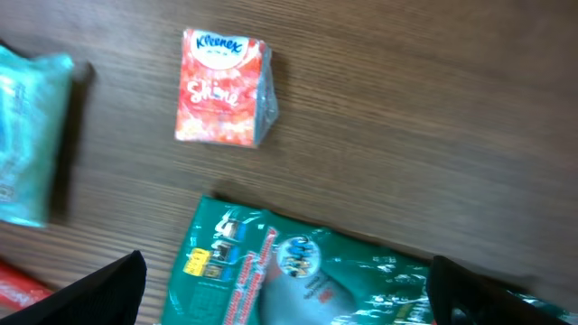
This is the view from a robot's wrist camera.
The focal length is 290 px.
(1) I want to know how far the red packet @ (228, 113) is from the camera. (in meters)
Solution: 0.189 metres
(2) How long is a straight line from the fingertips to the large green package @ (269, 270) (meters)?
Solution: 0.132 metres
(3) Is the gap between the fingertips and the teal wipes pack @ (34, 79) smaller than 0.1 metres? Return a boolean.
Solution: False
(4) Checking alignment with the red packet @ (228, 113): does the arm go left or right?
Solution: Left
